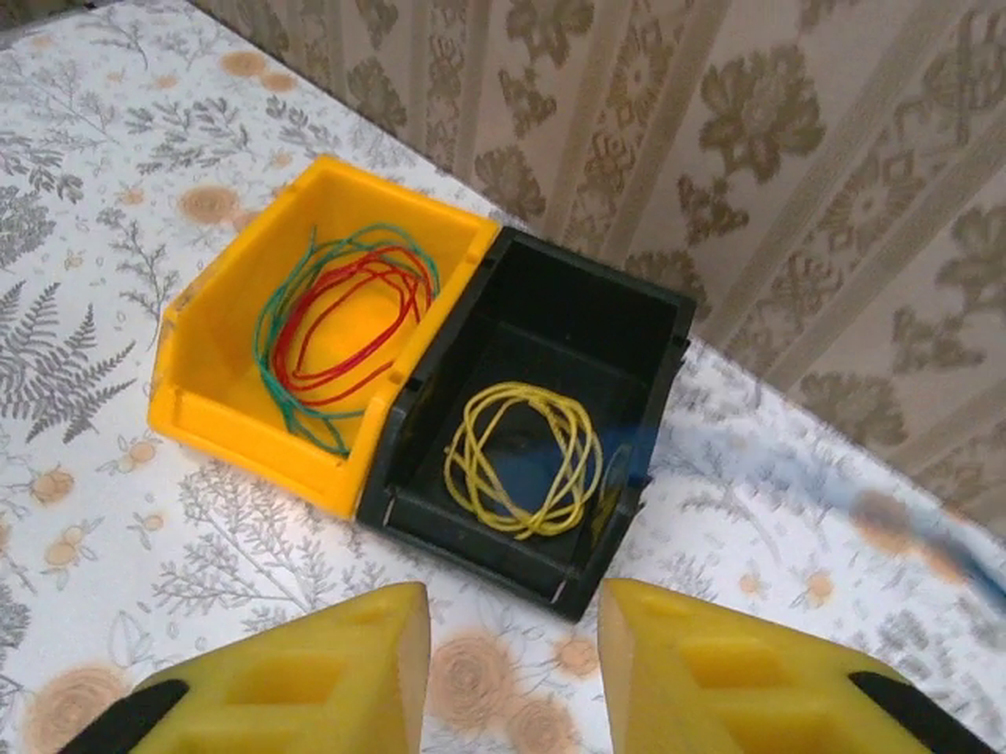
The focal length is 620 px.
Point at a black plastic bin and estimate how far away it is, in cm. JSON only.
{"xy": [550, 314], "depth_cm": 39.1}
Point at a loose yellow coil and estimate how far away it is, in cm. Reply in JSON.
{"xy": [527, 456], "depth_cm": 36.2}
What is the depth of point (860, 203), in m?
0.310
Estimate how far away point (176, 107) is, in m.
0.497
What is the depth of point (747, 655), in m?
0.071
